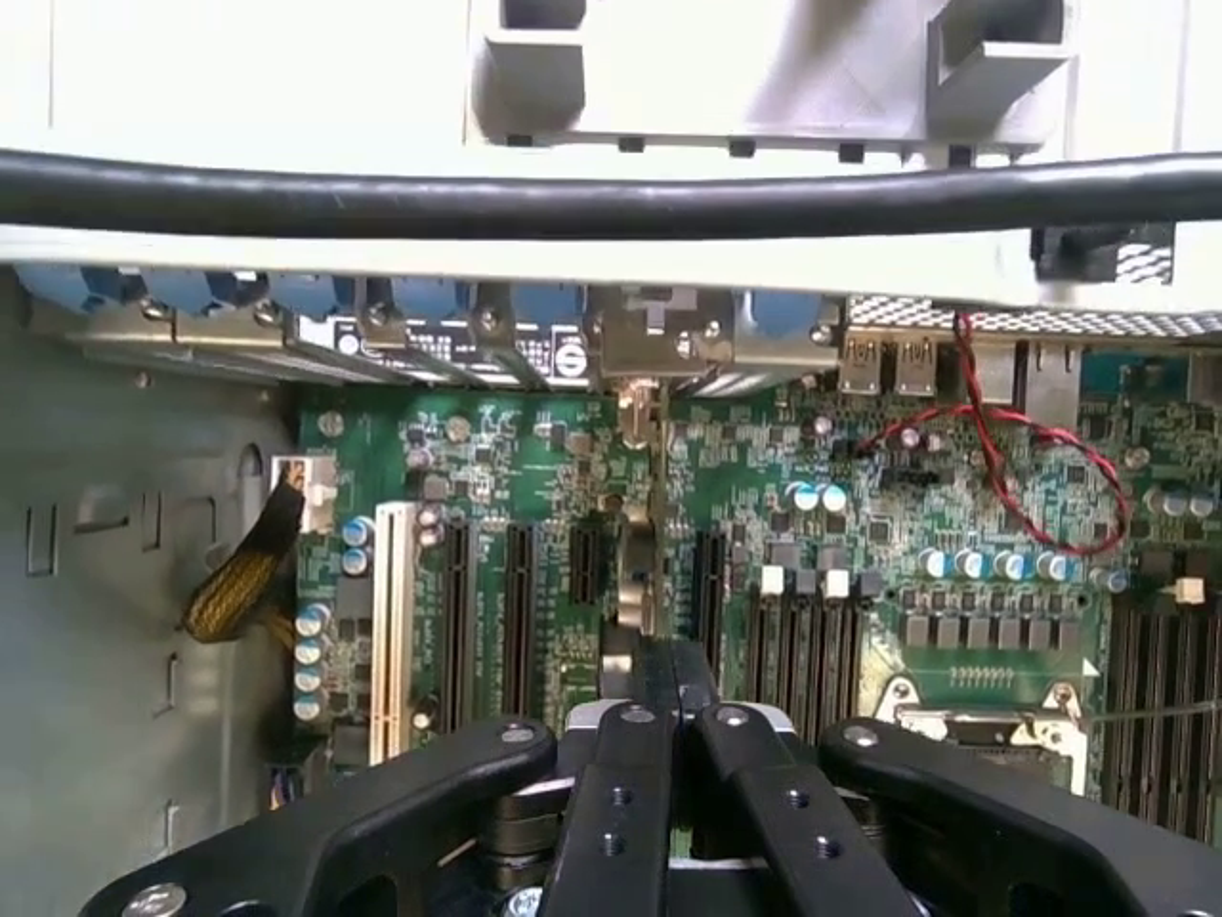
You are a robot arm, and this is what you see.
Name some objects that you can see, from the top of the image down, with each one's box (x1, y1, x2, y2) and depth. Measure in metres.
- green motherboard: [300, 353, 1222, 823], 0.240 m
- black cable bundle: [183, 478, 304, 644], 0.179 m

